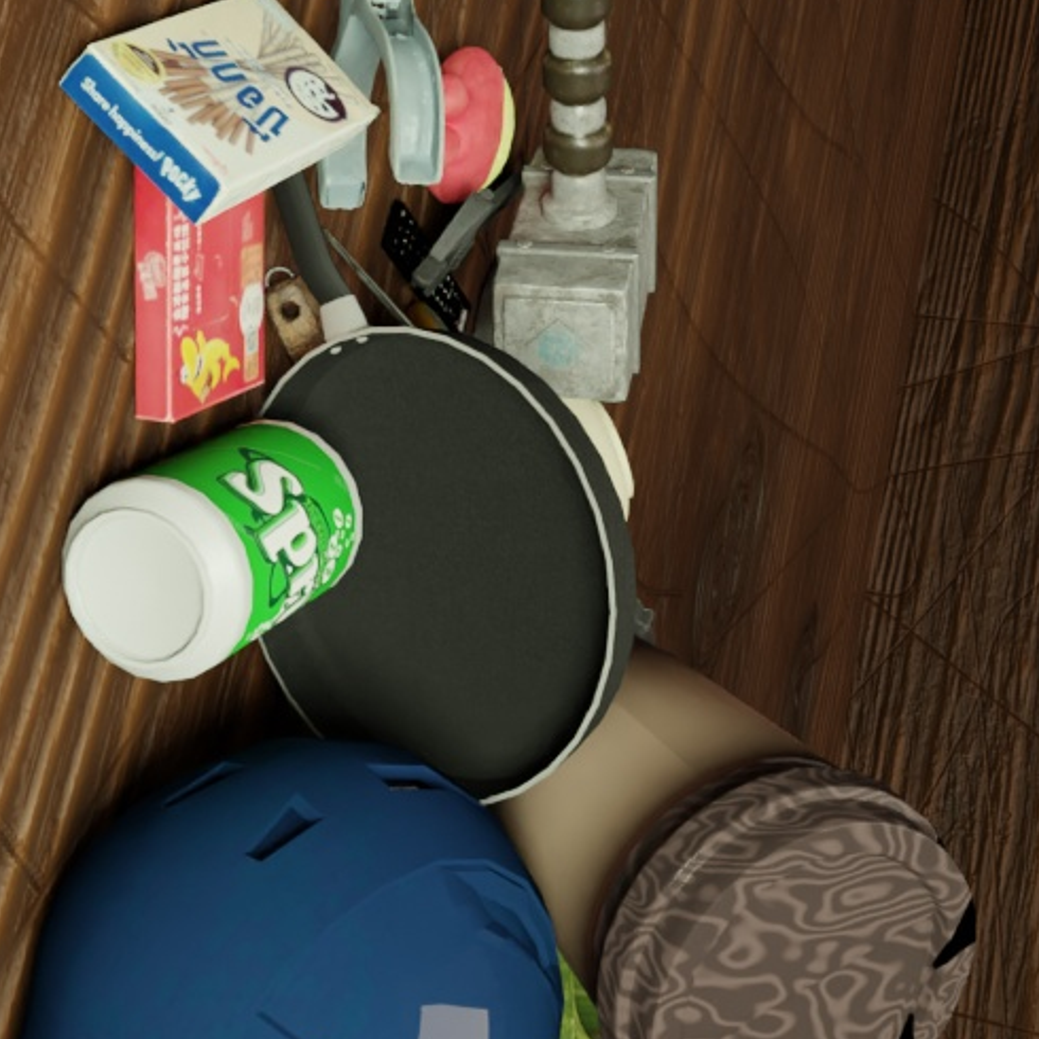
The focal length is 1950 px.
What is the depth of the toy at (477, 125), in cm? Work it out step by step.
Edges: (474, 46), (457, 204)
Physical span: about 9.2 cm
Span in the image = sqrt((474 - 457)^2 + (204 - 46)^2) = 159 px
Distance from the camera = focal length * physical span / span in the image = 1950 * 9.2 / 159 = 112.8 cm
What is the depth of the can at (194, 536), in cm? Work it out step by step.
Edges: (72, 620), (354, 479)
Physical span: about 13.9 cm
Span in the image = sqrt((354 - 72)^2 + (620 - 479)^2) = 315 px
Distance from the camera = focal length * physical span / span in the image = 1950 * 13.9 / 315 = 86.0 cm
